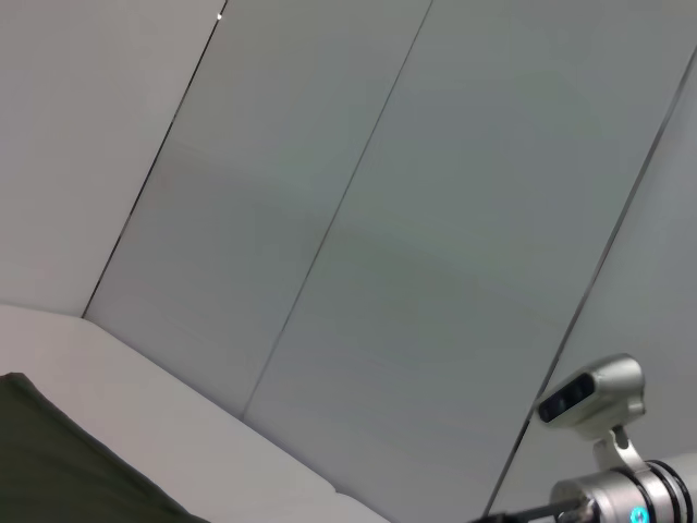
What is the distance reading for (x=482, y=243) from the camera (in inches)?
34.44

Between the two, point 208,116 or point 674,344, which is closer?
point 674,344

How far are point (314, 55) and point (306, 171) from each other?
189mm

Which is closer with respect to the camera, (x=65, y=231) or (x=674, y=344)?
(x=674, y=344)

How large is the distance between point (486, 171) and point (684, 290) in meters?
0.280

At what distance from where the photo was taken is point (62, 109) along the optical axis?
3.277ft

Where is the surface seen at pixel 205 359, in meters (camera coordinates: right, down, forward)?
(-0.212, 0.146, 1.039)

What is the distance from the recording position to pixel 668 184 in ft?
2.583

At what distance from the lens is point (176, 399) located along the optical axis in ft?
3.148

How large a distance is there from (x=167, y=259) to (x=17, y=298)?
23.3cm

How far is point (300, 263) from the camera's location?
99.5cm

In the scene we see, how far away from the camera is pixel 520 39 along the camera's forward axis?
0.900 meters

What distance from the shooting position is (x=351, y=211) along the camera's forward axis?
3.190 feet

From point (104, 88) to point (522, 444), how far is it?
0.795 m

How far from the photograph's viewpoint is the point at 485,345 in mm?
849

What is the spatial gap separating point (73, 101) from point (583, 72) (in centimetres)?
72.6

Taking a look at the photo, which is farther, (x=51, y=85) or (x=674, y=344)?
(x=51, y=85)

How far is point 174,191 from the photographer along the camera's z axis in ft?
3.684

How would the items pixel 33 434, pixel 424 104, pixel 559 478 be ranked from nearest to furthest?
pixel 33 434 → pixel 559 478 → pixel 424 104

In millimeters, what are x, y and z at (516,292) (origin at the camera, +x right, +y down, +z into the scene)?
(222, 34, 843)

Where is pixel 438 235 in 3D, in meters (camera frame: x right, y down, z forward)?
(0.133, -0.041, 0.905)

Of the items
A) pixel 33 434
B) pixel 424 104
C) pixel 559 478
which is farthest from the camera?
pixel 424 104

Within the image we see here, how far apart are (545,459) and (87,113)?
81.8 centimetres
